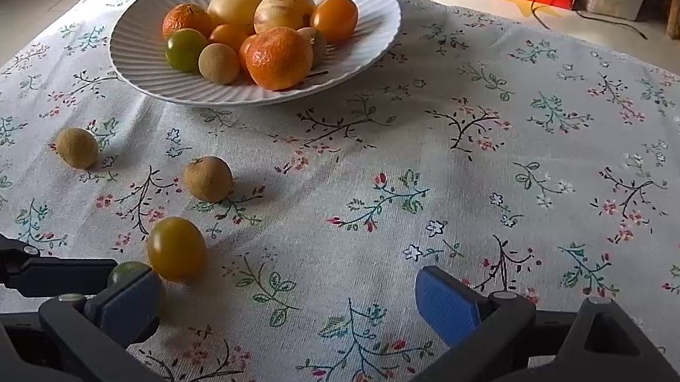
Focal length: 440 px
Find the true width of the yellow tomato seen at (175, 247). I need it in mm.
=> 28
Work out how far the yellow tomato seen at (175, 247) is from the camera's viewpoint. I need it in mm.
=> 191
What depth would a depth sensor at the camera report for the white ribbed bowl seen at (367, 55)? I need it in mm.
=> 252
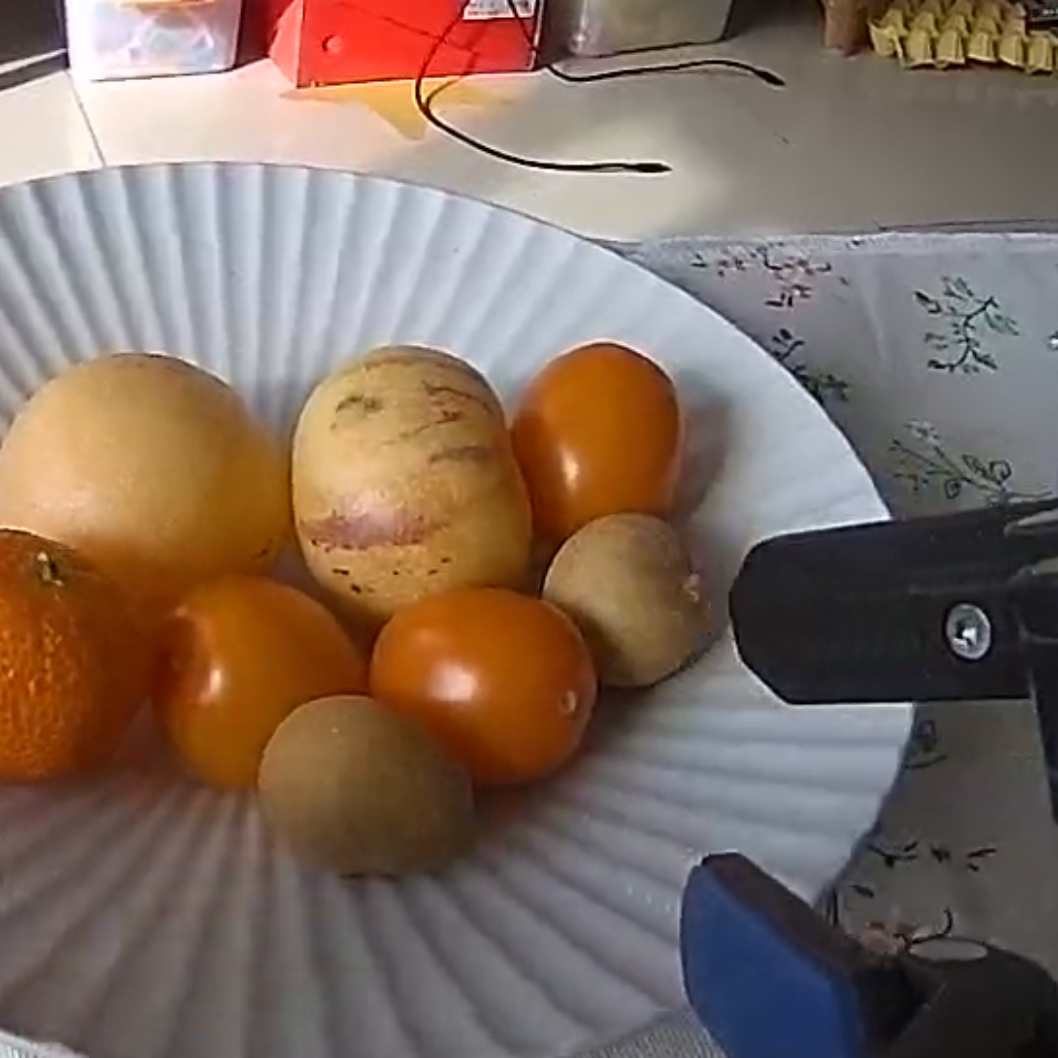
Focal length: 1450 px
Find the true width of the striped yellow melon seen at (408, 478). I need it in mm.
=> 36
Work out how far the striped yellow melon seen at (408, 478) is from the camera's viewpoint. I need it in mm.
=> 220
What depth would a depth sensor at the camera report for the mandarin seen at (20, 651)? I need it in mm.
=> 191
